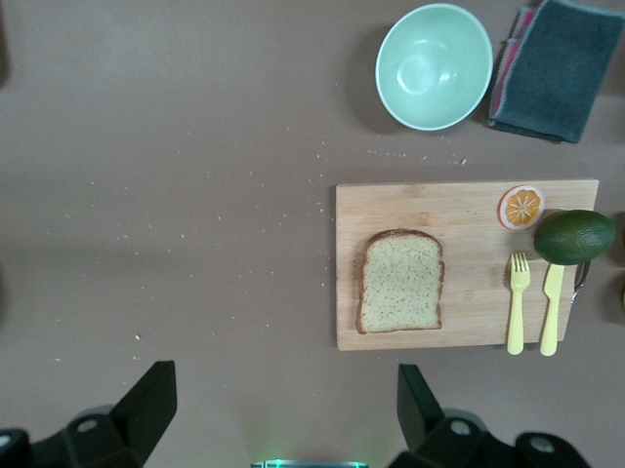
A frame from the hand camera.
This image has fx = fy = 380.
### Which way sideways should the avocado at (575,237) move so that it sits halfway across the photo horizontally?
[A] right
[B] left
[B]

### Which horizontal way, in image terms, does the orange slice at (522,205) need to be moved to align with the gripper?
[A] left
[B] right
[A]

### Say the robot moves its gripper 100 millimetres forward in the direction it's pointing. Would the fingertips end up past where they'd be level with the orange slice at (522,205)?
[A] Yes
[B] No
[B]

